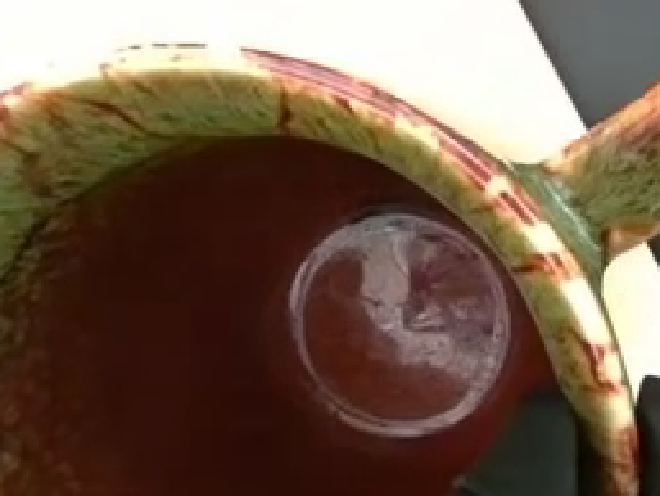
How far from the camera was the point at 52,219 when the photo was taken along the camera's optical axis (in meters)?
0.129

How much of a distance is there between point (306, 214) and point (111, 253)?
3.7 centimetres

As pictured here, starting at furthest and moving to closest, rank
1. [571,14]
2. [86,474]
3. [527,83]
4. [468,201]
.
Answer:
1. [571,14]
2. [527,83]
3. [86,474]
4. [468,201]

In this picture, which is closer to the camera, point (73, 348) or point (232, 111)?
point (232, 111)

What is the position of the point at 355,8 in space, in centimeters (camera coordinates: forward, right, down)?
(20.9, 0.7, -5.8)

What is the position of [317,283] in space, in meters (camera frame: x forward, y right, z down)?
(0.173, -0.002, 0.007)

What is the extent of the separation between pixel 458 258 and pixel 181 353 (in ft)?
0.179

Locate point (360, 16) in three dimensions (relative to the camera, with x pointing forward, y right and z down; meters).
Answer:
(0.209, 0.008, -0.056)

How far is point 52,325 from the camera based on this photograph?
141 millimetres

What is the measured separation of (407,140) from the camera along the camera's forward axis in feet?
0.292

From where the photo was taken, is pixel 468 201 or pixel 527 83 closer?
pixel 468 201

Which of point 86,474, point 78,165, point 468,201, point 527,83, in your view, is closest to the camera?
point 468,201

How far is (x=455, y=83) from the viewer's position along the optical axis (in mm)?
203

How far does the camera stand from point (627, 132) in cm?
10.1

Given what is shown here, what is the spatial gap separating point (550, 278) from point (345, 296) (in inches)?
3.56

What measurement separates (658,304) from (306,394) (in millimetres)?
87

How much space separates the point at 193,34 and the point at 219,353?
94mm

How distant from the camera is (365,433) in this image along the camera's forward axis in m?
0.172

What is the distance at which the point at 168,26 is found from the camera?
0.224 meters

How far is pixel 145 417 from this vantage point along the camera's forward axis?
153 millimetres

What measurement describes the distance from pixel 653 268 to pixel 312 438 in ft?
0.298

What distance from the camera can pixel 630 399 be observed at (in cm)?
8.7
